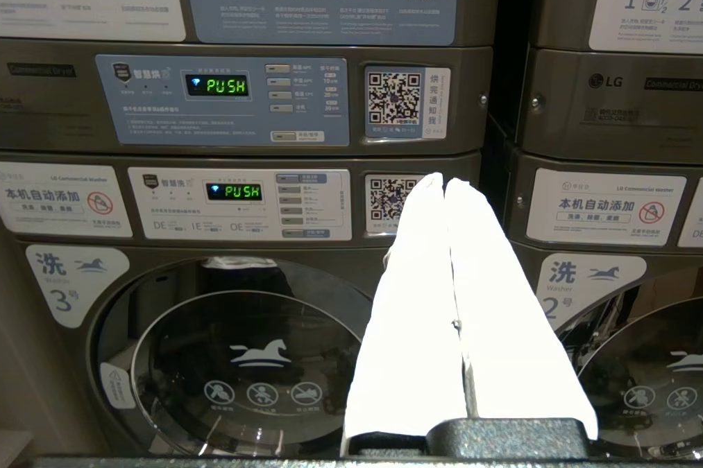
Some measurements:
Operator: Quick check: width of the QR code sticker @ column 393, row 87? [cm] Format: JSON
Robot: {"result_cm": 6.3}
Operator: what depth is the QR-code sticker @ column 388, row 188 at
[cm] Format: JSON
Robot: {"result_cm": 60.1}
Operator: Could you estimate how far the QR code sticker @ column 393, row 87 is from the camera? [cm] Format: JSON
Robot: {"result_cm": 54.0}
